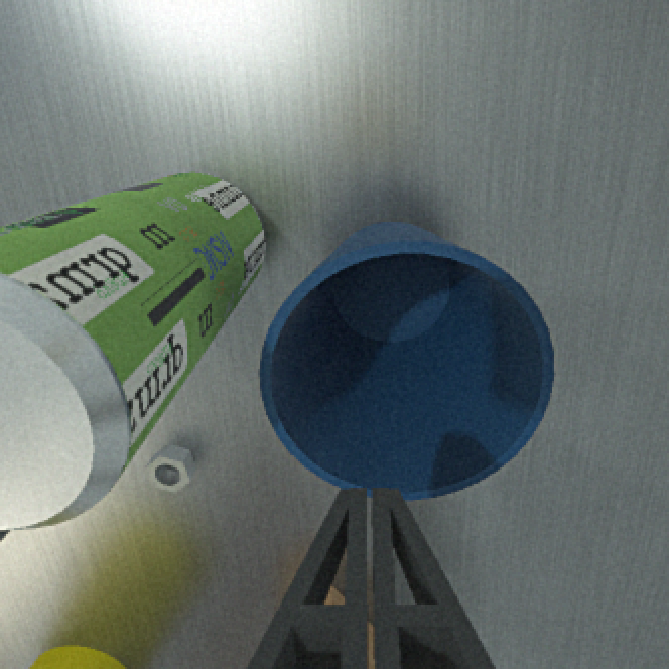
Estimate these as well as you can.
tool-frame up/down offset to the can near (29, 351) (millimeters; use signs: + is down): -33
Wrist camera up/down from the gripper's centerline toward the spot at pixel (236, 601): down
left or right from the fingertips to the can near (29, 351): left
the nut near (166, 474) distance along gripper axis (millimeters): 124
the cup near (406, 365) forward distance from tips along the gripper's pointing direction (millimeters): 106
